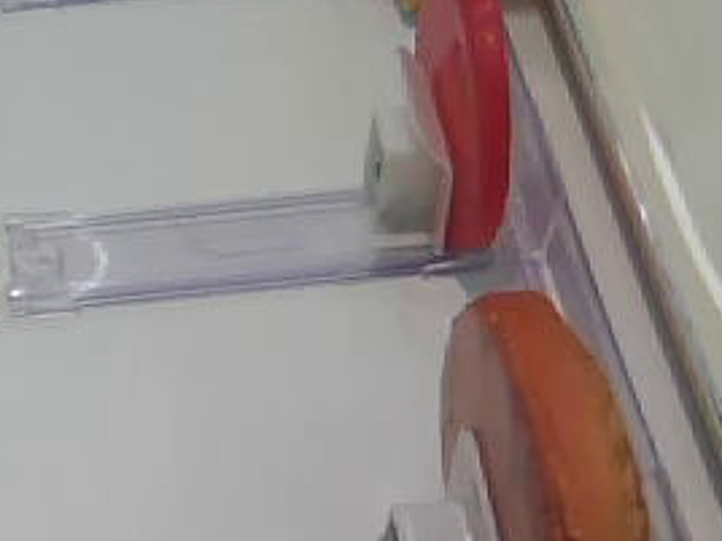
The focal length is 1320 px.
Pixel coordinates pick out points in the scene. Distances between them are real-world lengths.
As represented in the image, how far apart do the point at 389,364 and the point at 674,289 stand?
7.7 centimetres

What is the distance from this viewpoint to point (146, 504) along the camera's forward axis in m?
0.333

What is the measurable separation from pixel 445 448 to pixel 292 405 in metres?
0.049

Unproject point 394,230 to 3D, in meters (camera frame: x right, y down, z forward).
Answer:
(0.009, -0.011, 0.374)

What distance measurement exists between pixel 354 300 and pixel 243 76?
0.335 ft

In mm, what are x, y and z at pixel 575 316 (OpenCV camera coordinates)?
(57, 13, 364)

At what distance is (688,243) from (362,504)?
12.4 centimetres

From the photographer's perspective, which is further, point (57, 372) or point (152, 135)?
point (152, 135)

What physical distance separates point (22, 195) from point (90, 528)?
0.396 feet

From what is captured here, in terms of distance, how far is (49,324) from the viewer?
0.369m

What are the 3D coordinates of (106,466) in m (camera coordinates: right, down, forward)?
(-0.067, 0.052, 0.340)

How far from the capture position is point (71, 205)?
1.308ft

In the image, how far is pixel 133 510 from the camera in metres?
0.332

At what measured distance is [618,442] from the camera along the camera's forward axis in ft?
0.813

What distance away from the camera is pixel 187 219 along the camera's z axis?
1.298 ft

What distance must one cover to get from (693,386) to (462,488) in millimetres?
86

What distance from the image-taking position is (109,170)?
40.8 cm

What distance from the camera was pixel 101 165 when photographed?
1.343ft

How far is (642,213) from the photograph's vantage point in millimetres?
385
